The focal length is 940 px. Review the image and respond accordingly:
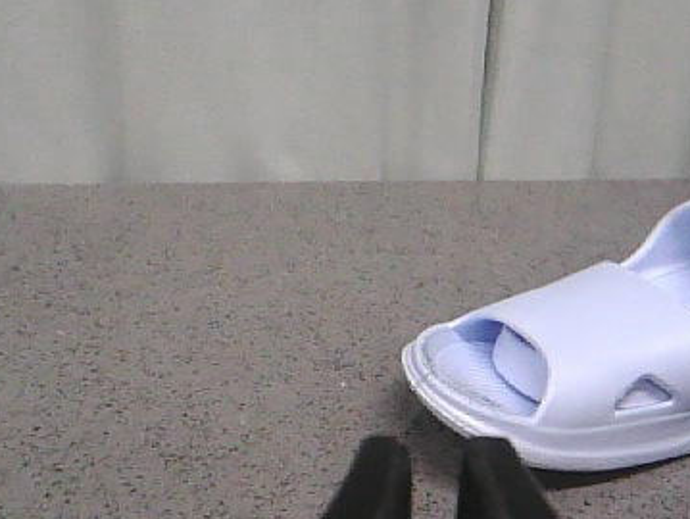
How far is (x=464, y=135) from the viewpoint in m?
0.68

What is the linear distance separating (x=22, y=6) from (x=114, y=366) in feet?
0.85

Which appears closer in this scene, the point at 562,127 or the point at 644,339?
the point at 644,339

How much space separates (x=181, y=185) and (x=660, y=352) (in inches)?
14.38

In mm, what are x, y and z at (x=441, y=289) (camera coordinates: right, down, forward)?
(54, 17, 530)

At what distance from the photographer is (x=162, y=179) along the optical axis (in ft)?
2.15

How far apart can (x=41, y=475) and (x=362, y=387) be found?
138 mm

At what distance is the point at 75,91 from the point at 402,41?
0.21m

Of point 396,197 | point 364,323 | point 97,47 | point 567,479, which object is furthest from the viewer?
point 396,197

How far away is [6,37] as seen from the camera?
58.7 cm

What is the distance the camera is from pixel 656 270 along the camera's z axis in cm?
45.2

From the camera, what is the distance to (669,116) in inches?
28.44

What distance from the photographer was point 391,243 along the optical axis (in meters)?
0.58

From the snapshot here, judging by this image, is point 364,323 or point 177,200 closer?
point 364,323

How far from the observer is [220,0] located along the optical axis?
0.61 metres

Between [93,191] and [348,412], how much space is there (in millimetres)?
278

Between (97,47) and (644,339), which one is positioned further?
(97,47)

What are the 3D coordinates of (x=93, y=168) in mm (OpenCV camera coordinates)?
(-162, -60, 637)

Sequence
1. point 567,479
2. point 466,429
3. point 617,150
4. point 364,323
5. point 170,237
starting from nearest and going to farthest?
point 466,429 < point 567,479 < point 364,323 < point 170,237 < point 617,150

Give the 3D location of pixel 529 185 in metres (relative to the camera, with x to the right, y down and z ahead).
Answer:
(0.136, -0.055, 0.689)

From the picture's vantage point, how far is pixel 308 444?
397 millimetres

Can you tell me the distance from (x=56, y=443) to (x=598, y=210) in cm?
41.0

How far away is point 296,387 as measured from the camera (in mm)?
434
